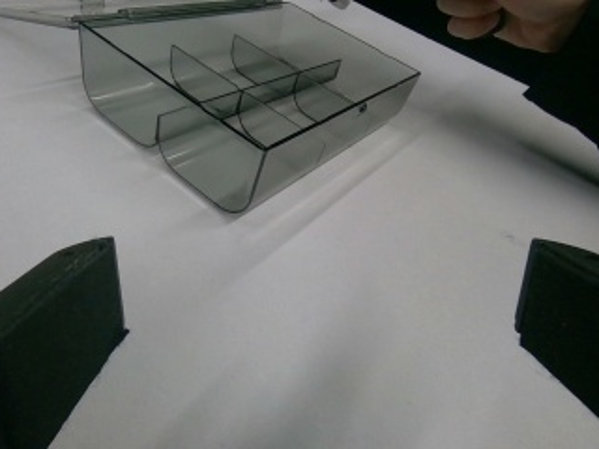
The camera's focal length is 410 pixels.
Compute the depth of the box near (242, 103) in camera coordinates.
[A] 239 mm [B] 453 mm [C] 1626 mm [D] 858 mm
[A] 239 mm
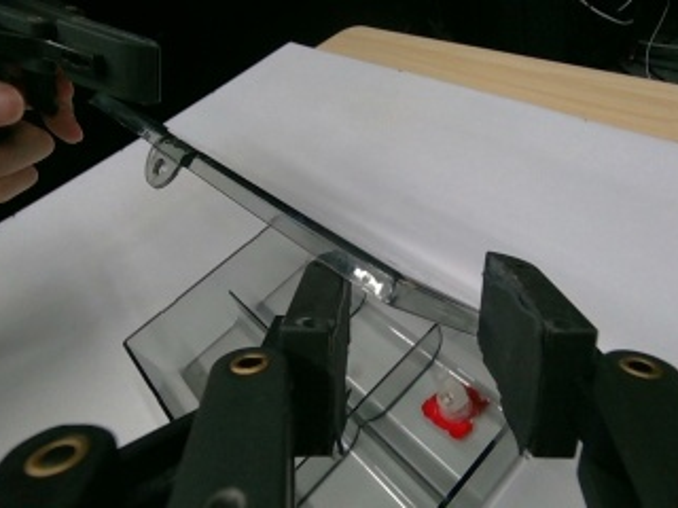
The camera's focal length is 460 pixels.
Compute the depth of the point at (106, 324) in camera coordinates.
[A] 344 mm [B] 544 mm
[A] 344 mm
